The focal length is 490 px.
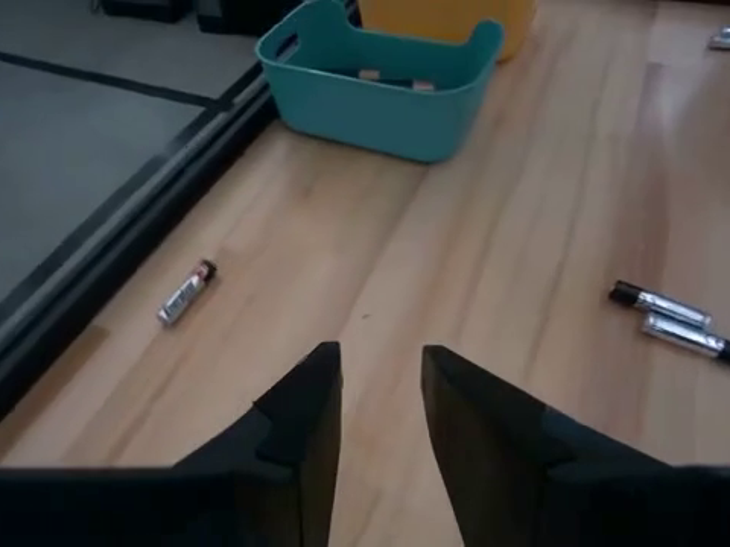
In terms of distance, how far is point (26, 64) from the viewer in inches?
86.14

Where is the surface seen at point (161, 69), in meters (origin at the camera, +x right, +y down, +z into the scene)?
(-0.886, -0.892, 2.095)

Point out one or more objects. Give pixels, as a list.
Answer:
- teal bin (376,76)

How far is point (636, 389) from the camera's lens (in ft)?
0.758

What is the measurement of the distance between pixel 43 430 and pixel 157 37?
2520 millimetres

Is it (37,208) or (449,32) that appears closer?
(449,32)

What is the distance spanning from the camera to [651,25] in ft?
1.451

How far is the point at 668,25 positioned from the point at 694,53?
0.051 meters

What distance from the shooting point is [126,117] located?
6.146 feet

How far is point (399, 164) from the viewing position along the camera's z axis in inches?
13.32

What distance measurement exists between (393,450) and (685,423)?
12.8cm

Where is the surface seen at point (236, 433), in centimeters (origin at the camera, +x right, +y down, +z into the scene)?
(-1.7, 2.1, 6.4)

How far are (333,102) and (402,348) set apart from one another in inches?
6.69

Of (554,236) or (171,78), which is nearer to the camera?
(554,236)

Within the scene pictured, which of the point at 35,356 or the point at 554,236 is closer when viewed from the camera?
the point at 35,356

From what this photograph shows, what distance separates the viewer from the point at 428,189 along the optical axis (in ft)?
1.055

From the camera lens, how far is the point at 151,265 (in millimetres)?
289

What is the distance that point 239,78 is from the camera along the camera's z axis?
6.607ft
